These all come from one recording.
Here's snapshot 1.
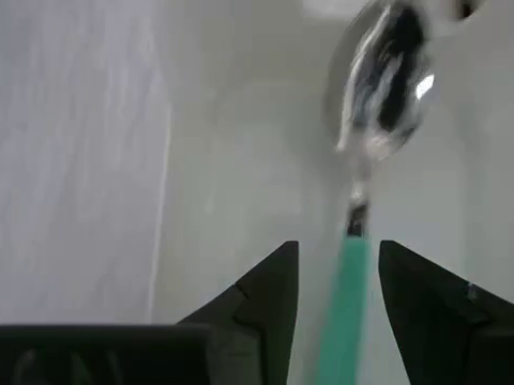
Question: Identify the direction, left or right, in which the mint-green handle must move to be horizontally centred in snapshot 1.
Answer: Left.

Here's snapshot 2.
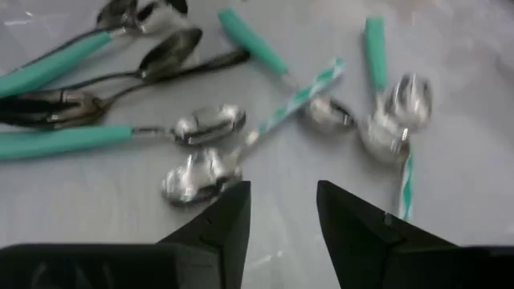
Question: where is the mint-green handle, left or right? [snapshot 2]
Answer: Left.

